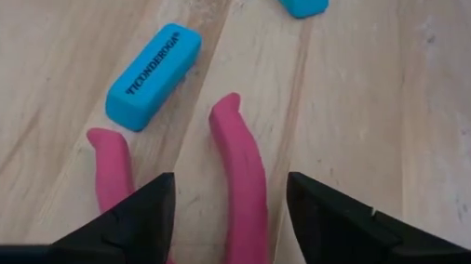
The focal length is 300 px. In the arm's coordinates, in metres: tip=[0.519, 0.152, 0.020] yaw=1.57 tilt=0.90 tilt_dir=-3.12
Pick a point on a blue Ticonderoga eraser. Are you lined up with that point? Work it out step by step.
Blue Ticonderoga eraser: at (154, 75)
Spot straight below the gripper: (230, 183)
Gap right in the picture ~ -0.029 m
Gap up in the picture ~ 0.046 m
Picture right, in the arm's axes = (cos(yaw), sin(yaw)) = (cos(1.57), sin(1.57)) = (0.001, 1.000)
Picture up, in the arm's axes = (-sin(yaw), cos(yaw)) = (-1.000, 0.001)
Move = gap right * picture right + gap up * picture up = -0.029 * (0.001, 1.000) + 0.046 * (-1.000, 0.001) = (-0.046, -0.029) m
Goal = tip + move = (0.519, 0.152) + (-0.046, -0.029) = (0.473, 0.123) m
Length of the move = sqrt((-0.046)**2 + (-0.029)**2) = 0.054 m
Lined up (within 0.02 m)? 0.054 >= 0.02, so no
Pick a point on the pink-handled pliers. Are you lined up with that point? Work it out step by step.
Pink-handled pliers: at (239, 182)
Spot straight below the gripper: (230, 183)
Gap right in the picture ~ 0.003 m
Gap up in the picture ~ -0.001 m
Picture right, in the arm's axes = (cos(yaw), sin(yaw)) = (cos(1.57), sin(1.57)) = (0.001, 1.000)
Picture up, in the arm's axes = (-sin(yaw), cos(yaw)) = (-1.000, 0.001)
Move = gap right * picture right + gap up * picture up = 0.003 * (0.001, 1.000) + (-0.001) * (-1.000, 0.001) = (0.001, 0.003) m
Goal = tip + move = (0.519, 0.152) + (0.001, 0.003) = (0.520, 0.155) m
Length of the move = sqrt(0.001**2 + 0.003**2) = 0.003 m
Lined up (within 0.02 m)? 0.003 < 0.02, so yes
